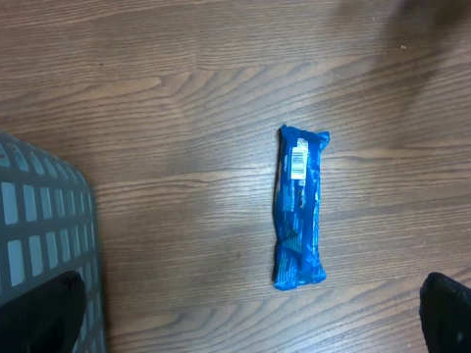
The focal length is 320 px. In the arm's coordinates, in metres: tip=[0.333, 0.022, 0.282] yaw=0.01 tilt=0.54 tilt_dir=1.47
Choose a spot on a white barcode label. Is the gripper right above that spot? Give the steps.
White barcode label: at (298, 151)
Spot straight below the gripper: (232, 224)
Gap right in the picture ≈ 0.075 m
Gap up in the picture ≈ 0.086 m
Picture right, in the arm's axes = (cos(yaw), sin(yaw)) = (cos(0.01), sin(0.01)) = (1.000, 0.010)
Picture up, in the arm's axes = (-sin(yaw), cos(yaw)) = (-0.010, 1.000)
Move = gap right × picture right + gap up × picture up = 0.075 × (1.000, 0.010) + 0.086 × (-0.010, 1.000) = (0.074, 0.087) m
Target = tip + move = (0.333, 0.022) + (0.074, 0.087) = (0.407, 0.109) m
Length of the move = √(0.074² + 0.087²) = 0.114 m
Lined up (within 0.02 m)? 0.114 ≥ 0.02, so no
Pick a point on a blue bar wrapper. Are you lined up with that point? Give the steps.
Blue bar wrapper: at (298, 270)
Spot straight below the gripper: (232, 224)
Gap right in the picture ≈ 0.076 m
Gap up in the picture ≈ -0.051 m
Picture right, in the arm's axes = (cos(yaw), sin(yaw)) = (cos(0.01), sin(0.01)) = (1.000, 0.010)
Picture up, in the arm's axes = (-sin(yaw), cos(yaw)) = (-0.010, 1.000)
Move = gap right × picture right + gap up × picture up = 0.076 × (1.000, 0.010) + (-0.051) × (-0.010, 1.000) = (0.077, -0.050) m
Target = tip + move = (0.333, 0.022) + (0.077, -0.050) = (0.410, -0.028) m
Length of the move = √(0.077² + (-0.050)²) = 0.092 m
Lined up (within 0.02 m)? 0.092 ≥ 0.02, so no
